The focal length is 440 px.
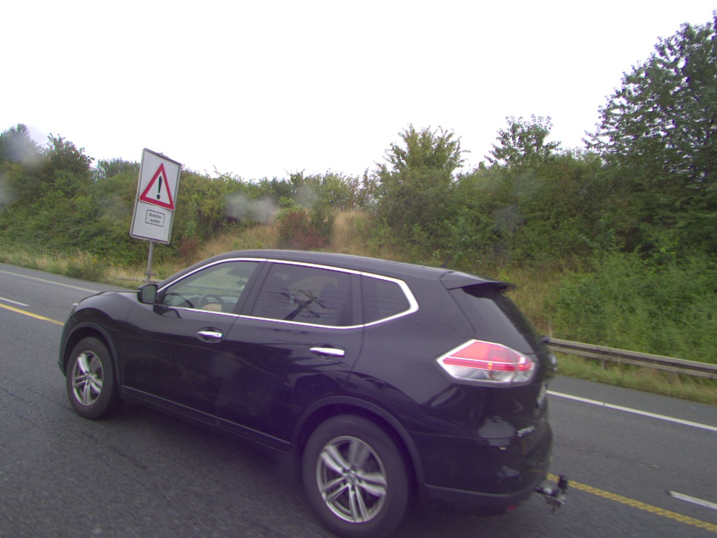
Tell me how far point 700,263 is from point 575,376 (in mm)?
15808

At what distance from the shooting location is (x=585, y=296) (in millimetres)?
14847

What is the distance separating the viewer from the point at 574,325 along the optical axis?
14552 mm

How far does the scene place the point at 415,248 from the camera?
21256 millimetres

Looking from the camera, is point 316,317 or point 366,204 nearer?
point 316,317

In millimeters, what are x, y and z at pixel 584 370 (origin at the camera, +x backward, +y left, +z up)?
(-2598, -1295, -562)

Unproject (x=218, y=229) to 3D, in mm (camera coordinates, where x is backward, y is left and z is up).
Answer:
(-29341, 9451, 2545)

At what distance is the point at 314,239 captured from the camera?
22.4m

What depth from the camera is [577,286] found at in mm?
16389

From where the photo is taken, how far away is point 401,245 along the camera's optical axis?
72.6 feet

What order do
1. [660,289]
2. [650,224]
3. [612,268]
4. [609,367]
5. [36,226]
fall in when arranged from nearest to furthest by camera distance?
1. [609,367]
2. [660,289]
3. [612,268]
4. [650,224]
5. [36,226]

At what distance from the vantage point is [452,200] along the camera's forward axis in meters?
21.5

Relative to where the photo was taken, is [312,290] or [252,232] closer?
[312,290]

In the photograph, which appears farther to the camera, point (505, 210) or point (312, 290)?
point (505, 210)

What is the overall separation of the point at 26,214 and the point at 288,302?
41903 mm

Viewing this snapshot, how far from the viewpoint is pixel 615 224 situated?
17273 millimetres

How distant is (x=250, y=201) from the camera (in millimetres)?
28370

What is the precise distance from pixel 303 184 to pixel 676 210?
22.6 meters

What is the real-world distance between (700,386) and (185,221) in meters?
25.4

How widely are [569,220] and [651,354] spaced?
10131 mm

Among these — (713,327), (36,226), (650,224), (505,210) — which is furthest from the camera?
(36,226)

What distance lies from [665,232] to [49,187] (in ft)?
136

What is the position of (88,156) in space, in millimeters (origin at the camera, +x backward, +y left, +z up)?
(-39575, 24778, 9872)
